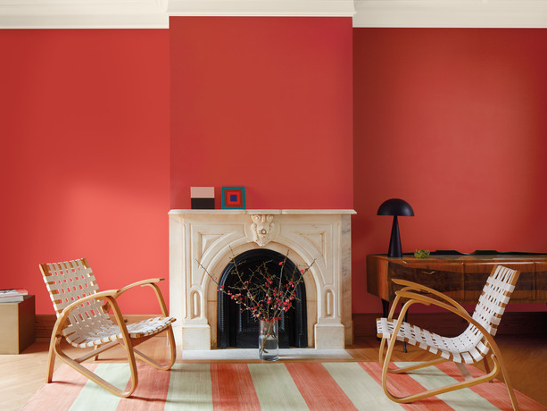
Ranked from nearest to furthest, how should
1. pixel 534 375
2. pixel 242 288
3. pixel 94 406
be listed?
pixel 94 406 → pixel 534 375 → pixel 242 288

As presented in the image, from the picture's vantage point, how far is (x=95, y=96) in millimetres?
4731

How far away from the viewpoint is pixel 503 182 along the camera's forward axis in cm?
484

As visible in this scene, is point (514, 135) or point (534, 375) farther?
point (514, 135)

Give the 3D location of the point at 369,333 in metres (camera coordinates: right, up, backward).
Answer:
(0.97, -1.29, -4.73)

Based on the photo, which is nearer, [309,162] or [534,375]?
[534,375]

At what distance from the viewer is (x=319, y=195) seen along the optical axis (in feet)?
14.3

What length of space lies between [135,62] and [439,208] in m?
3.43

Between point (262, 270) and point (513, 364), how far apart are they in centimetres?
222

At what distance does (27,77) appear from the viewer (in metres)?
4.69

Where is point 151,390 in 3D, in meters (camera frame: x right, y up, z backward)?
(-0.81, -1.22, -3.11)

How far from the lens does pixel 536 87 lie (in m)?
4.87

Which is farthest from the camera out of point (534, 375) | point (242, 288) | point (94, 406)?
point (242, 288)

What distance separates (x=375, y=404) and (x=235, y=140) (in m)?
2.51

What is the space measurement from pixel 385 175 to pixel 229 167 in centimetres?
161

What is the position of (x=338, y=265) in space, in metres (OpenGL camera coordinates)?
(0.60, -0.55, -4.30)

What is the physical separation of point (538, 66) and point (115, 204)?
15.0ft

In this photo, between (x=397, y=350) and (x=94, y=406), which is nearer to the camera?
(x=94, y=406)

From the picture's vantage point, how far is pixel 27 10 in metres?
4.58

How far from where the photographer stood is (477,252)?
471 cm

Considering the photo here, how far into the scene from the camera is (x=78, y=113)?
15.5ft

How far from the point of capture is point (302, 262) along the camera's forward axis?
4.30m

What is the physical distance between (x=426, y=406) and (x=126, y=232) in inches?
127
